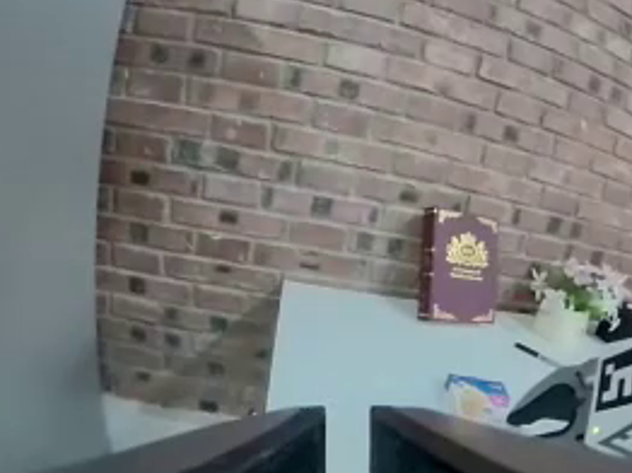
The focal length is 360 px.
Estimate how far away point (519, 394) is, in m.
0.49
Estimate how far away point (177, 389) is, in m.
0.78
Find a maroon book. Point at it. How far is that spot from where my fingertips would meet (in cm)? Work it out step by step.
Where the fingertips would meet: at (363, 387), depth ≈ 11.0 cm
Maroon book: at (459, 281), depth ≈ 68.1 cm
Ahead = object depth − fingertip depth = 68.1 − 11.0 = 57.1 cm
Right of the fingertips ≈ 22.7 cm
Down from the fingertips ≈ 6.6 cm
Total distance = √(ahead² + right² + down²) = √(57.1² + 22.7² + 6.6²) = 61.8 cm
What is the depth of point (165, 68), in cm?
61.8
